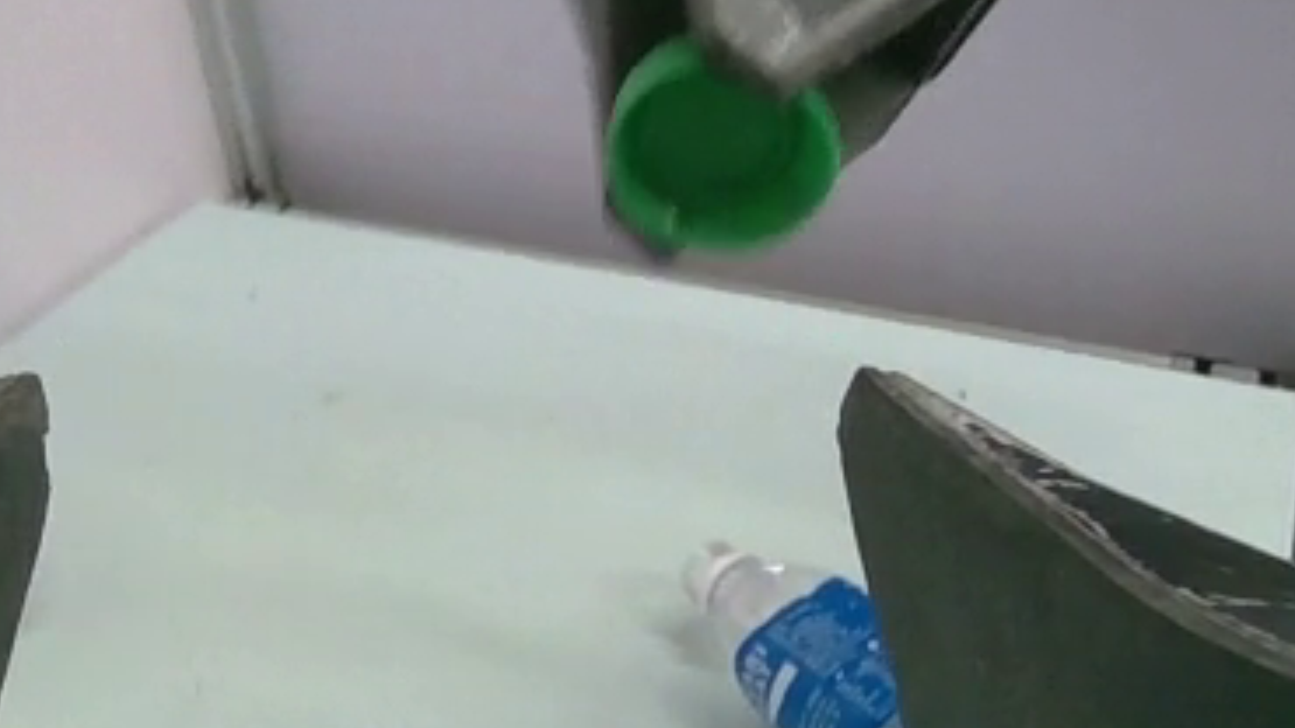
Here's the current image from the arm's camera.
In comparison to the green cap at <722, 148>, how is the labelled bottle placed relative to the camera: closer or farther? farther
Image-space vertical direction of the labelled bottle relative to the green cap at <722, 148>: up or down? down
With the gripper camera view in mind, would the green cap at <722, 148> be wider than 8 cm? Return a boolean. False
